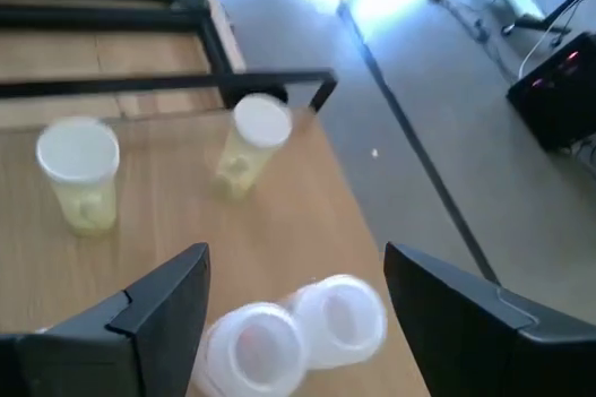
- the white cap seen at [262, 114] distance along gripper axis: 68 millimeters
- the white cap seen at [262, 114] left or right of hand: left
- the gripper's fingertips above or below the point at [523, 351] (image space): above
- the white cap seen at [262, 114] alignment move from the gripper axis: 13 millimeters to the left and 31 millimeters up
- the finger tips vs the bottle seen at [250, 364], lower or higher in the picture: higher
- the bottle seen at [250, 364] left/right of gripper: left
